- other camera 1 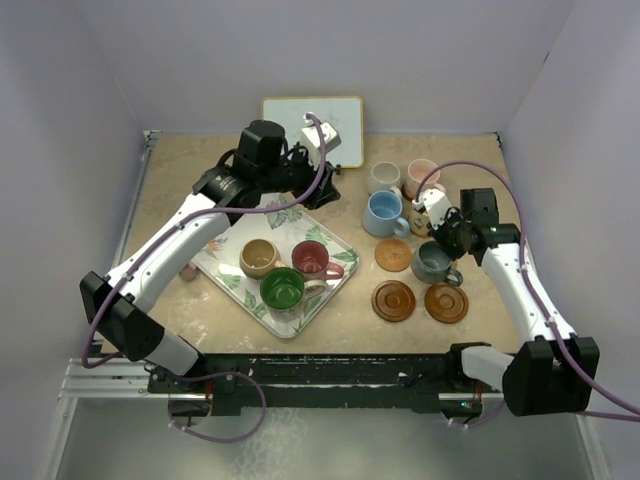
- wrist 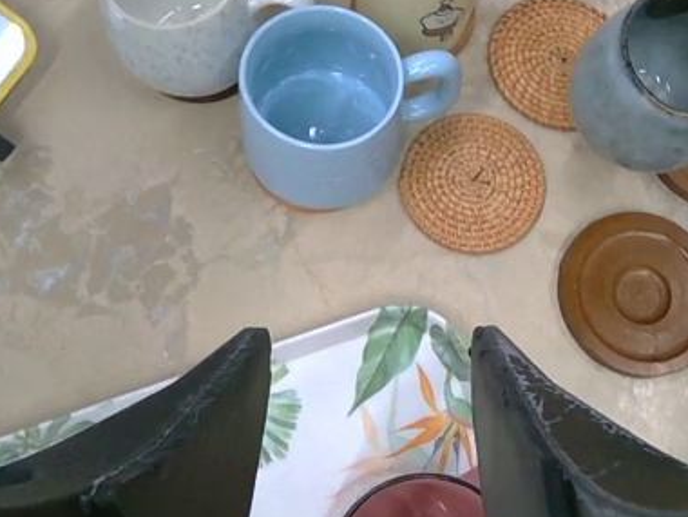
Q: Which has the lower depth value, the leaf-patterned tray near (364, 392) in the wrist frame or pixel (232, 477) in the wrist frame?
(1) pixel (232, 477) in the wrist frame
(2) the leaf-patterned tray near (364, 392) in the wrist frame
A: 1
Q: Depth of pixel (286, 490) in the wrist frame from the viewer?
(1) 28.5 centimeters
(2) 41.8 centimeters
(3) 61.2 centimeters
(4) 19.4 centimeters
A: 2
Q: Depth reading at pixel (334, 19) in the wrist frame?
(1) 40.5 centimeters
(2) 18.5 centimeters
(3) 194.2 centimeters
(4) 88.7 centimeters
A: 1
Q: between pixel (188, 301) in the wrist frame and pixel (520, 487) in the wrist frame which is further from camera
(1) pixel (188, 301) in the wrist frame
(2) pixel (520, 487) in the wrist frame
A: 1
